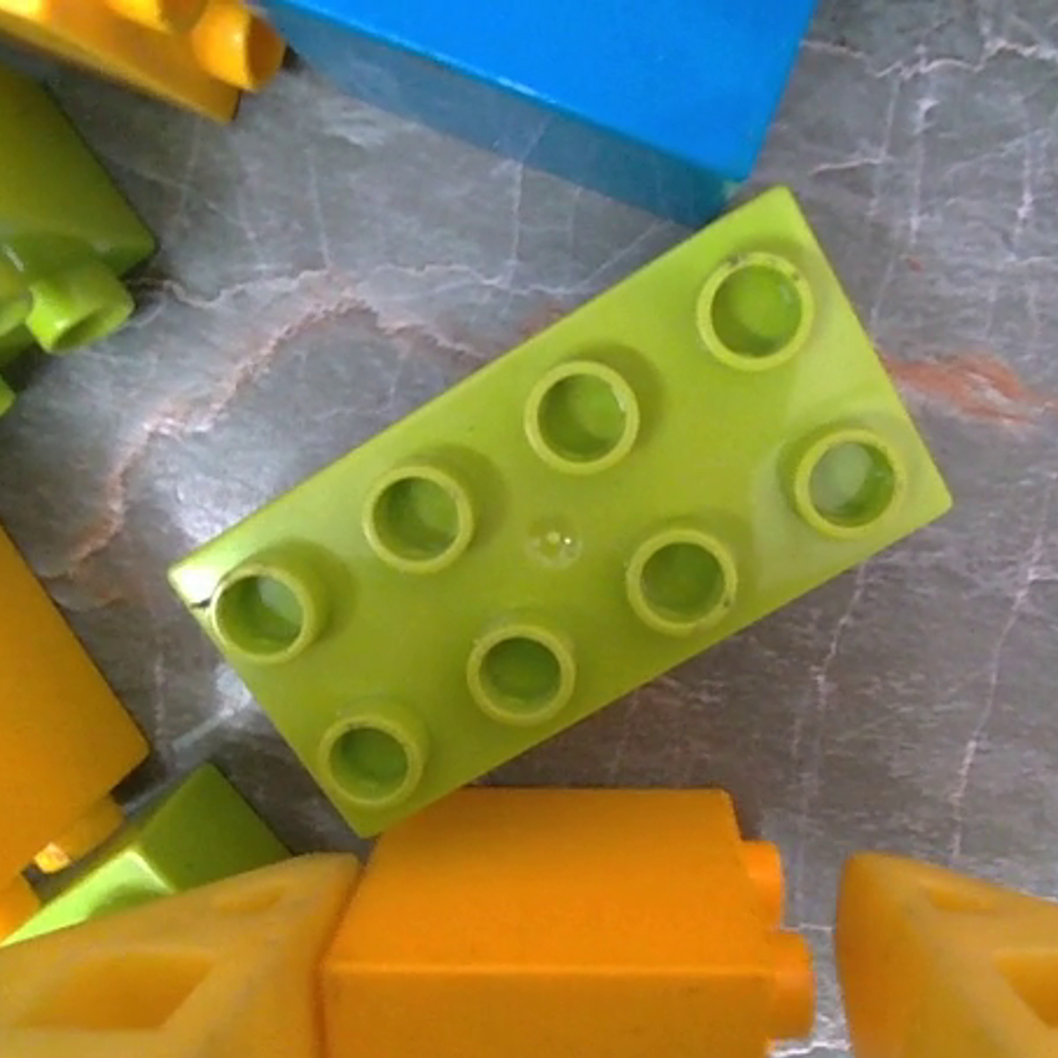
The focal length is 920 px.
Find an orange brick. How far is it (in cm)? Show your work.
Position in the image: (536, 921)
Opposite edges: (328, 955), (778, 955)
Size in the image = 778 − 328 = 450 px
True size ≈ 3.7 cm
Distance = focal length × true size / size in the image = 920 × 3.7 / 450 = 7.6 cm
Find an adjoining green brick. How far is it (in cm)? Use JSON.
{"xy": [571, 503], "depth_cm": 7.8}
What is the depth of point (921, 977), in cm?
7.1
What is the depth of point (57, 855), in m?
0.093
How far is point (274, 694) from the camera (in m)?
0.082
